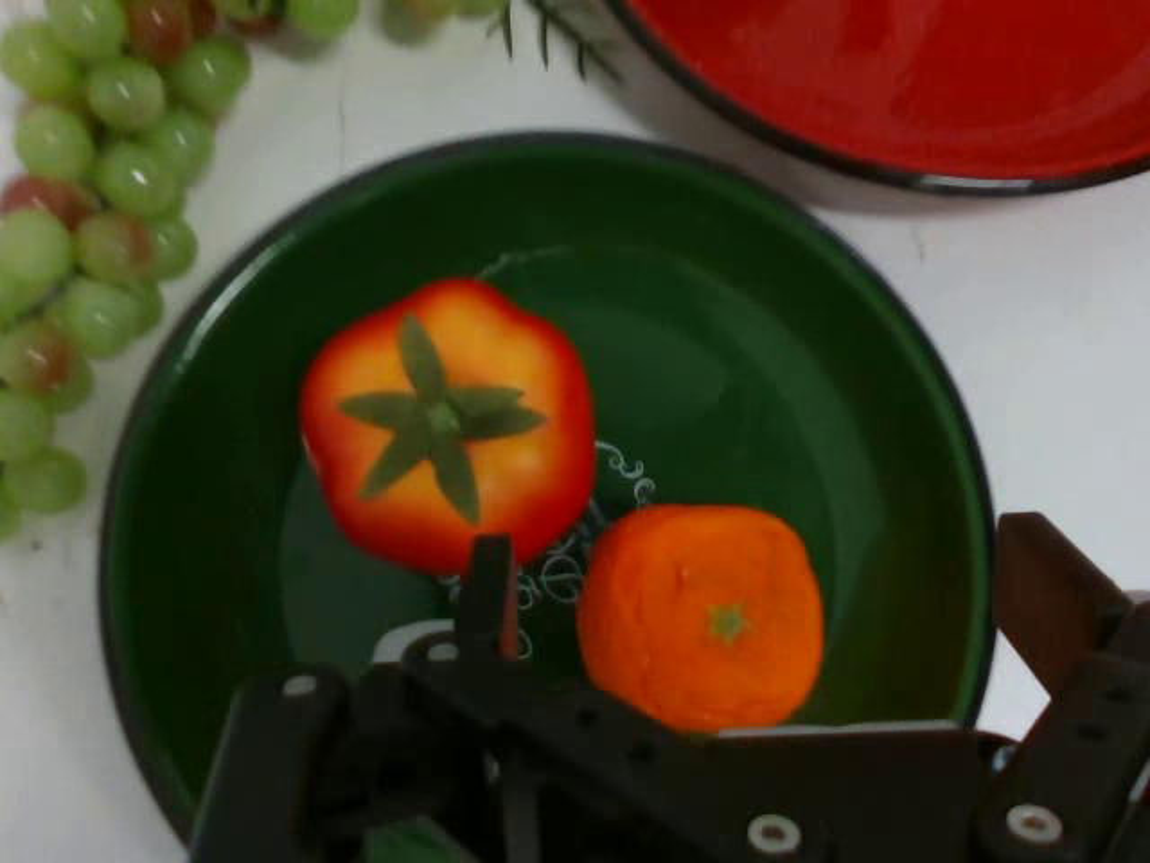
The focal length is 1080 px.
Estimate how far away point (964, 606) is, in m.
0.270
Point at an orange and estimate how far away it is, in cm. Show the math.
Location: (701, 606)
Edge pixels: (577, 618), (822, 618)
Size in pixels = 822 - 577 = 245 px
Real size ≈ 5.7 cm
Distance from the camera = focal length * real size / size in pixels = 1080 * 5.7 / 245 = 25.1 cm
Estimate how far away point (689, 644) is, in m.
0.242
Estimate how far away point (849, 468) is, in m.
0.296
